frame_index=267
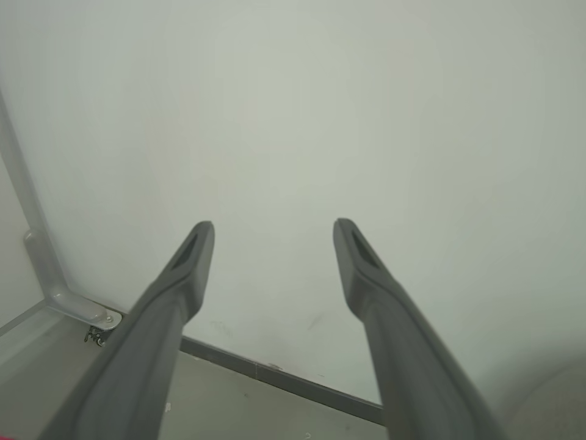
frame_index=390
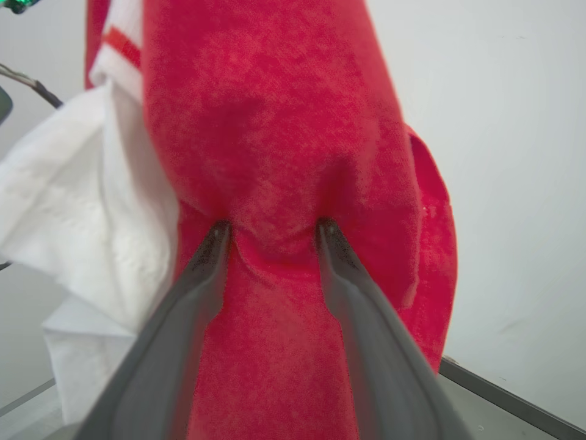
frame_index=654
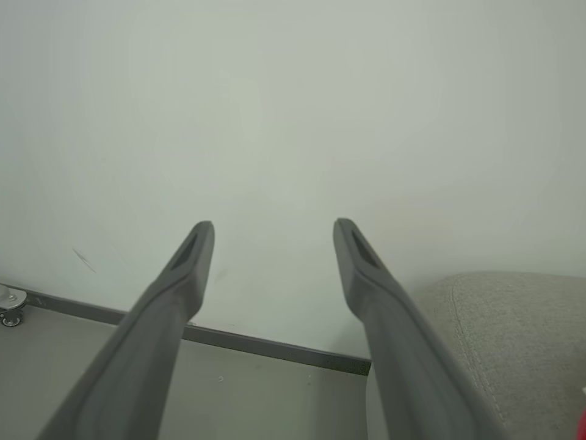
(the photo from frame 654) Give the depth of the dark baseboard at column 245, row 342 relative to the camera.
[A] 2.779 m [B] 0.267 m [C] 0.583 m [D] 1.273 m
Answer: C
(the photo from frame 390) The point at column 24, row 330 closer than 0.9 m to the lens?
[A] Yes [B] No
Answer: A
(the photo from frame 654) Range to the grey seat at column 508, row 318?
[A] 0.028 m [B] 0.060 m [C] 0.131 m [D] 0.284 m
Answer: D
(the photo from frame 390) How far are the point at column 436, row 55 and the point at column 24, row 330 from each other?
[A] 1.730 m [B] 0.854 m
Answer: B
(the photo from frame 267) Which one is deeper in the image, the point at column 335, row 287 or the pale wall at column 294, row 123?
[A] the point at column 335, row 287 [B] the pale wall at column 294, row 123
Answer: A
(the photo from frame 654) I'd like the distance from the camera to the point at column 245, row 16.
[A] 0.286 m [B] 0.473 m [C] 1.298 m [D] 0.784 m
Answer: A
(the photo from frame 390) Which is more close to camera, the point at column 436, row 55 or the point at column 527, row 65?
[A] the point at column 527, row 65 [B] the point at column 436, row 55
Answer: A
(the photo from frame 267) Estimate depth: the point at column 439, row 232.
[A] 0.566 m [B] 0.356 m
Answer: B
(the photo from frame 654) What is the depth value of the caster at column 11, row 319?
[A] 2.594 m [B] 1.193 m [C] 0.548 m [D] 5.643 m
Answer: C
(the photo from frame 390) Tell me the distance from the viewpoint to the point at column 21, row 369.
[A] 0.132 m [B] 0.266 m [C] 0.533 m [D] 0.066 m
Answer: C
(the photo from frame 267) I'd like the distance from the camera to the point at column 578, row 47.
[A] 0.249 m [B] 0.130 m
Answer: A
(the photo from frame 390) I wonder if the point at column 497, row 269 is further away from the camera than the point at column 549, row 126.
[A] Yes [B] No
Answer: A
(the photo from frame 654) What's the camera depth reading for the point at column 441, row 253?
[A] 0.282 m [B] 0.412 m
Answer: B
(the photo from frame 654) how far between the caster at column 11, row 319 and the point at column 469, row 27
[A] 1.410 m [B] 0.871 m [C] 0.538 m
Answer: B
